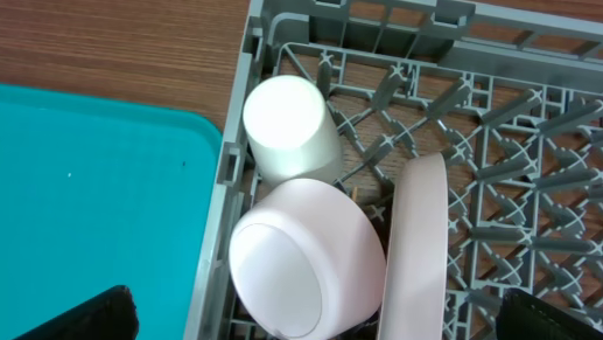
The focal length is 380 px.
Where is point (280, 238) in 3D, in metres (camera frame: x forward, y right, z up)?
(0.246, -0.013, -0.045)

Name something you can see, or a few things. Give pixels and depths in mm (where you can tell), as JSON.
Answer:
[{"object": "white cup", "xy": [287, 127], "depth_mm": 259}, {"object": "pale pink bowl", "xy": [306, 258], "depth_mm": 240}, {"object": "pink-white plate", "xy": [412, 264]}]

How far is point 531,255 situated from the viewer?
0.331 meters

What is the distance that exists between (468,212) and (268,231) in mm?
200

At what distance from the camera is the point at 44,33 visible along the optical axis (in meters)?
0.391

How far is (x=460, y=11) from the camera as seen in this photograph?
284mm

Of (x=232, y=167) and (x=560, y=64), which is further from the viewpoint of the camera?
(x=560, y=64)

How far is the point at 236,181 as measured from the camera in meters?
0.268

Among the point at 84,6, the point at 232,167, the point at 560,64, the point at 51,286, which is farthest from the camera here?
the point at 84,6

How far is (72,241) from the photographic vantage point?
352 millimetres

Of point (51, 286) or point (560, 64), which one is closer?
point (560, 64)

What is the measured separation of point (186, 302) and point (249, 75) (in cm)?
20.9

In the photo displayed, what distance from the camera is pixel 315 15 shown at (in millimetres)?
318

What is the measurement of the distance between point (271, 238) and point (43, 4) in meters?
0.360

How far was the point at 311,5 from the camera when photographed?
1.004 ft

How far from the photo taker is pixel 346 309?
0.239 meters

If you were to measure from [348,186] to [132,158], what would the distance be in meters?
0.206

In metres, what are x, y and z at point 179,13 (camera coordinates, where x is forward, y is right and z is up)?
(0.392, -0.126, 0.161)
